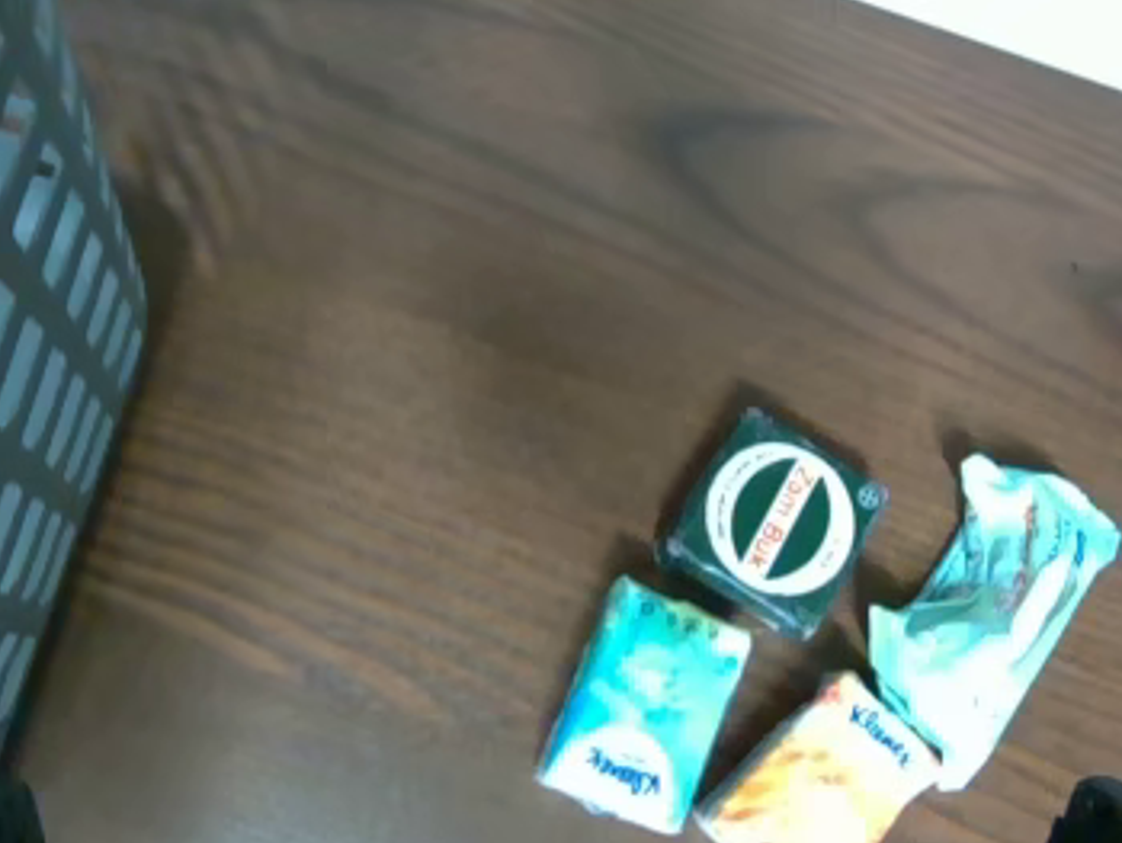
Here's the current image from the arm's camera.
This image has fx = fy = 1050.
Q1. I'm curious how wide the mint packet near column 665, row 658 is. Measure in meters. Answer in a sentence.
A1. Side to side, the width of the mint packet near column 665, row 658 is about 0.051 m.

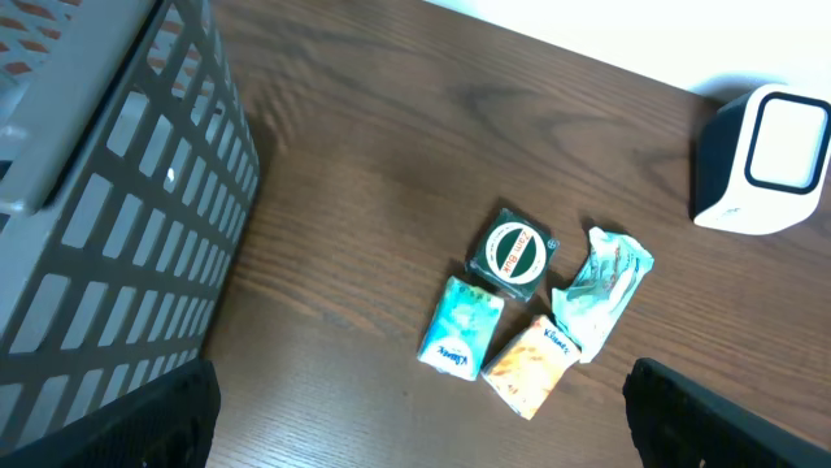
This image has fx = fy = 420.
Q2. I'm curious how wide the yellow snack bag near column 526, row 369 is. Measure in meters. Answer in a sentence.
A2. Side to side, the width of the yellow snack bag near column 526, row 369 is about 0.051 m.

